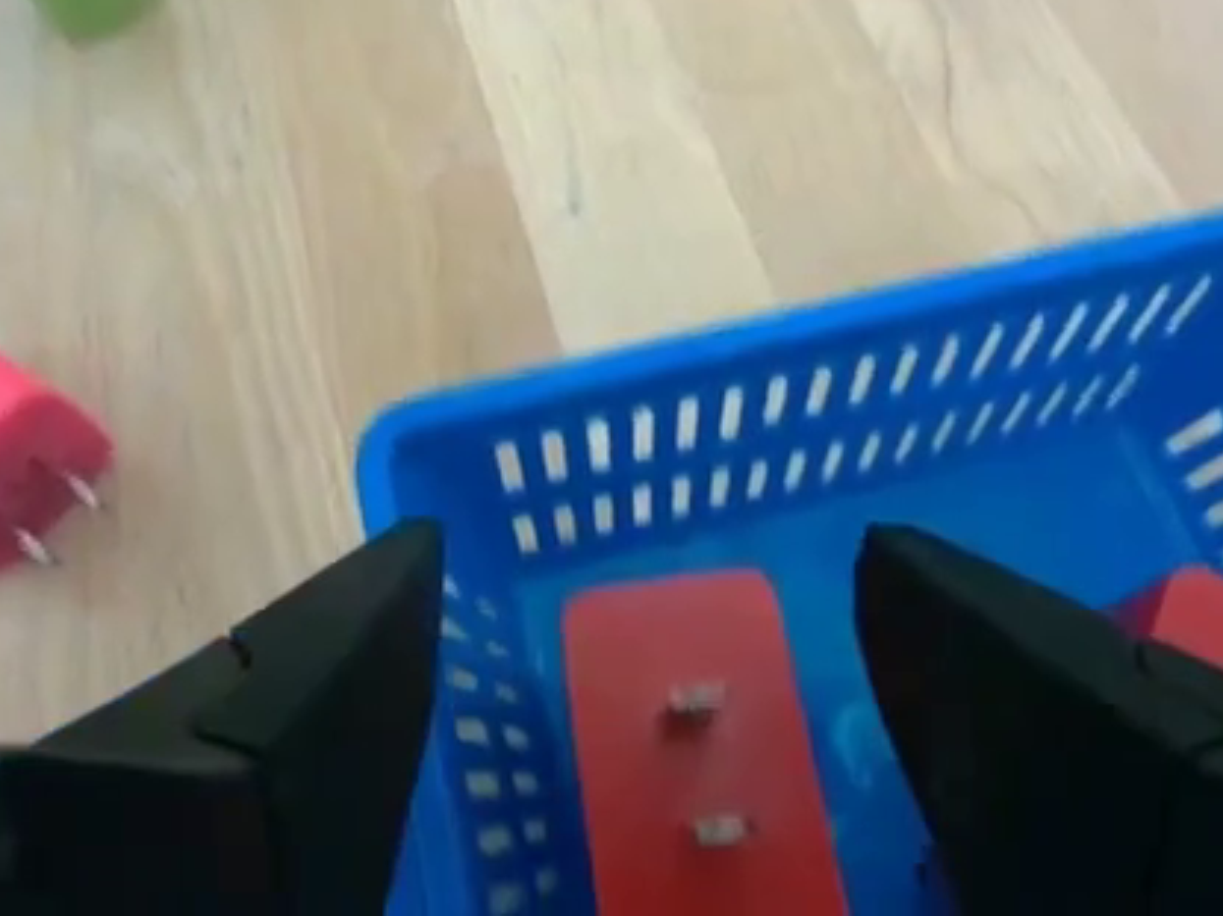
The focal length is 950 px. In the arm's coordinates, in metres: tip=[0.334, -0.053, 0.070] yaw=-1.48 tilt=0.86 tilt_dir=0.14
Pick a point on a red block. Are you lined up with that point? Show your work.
Red block: at (670, 634)
Going straight down, the gripper lands at: (642, 581)
Error right in the image ≈ 0.003 m
Error up in the image ≈ -0.006 m
Image right, in the arm's axes = (cos(yaw), sin(yaw)) = (cos(-1.48), sin(-1.48)) = (0.091, -0.996)
Image up, in the arm's axes = (-sin(yaw), cos(yaw)) = (0.996, 0.091)
Move = error right × image right + error up × image up = 0.003 × (0.091, -0.996) + (-0.006) × (0.996, 0.091) = (-0.006, -0.004) m
New position = tip + move = (0.334, -0.053) + (-0.006, -0.004) = (0.328, -0.057) m
Distance to move = √((-0.006)² + (-0.004)²) = 0.007 m
Lined up (within 0.02 m)? 0.007 < 0.02, so yes
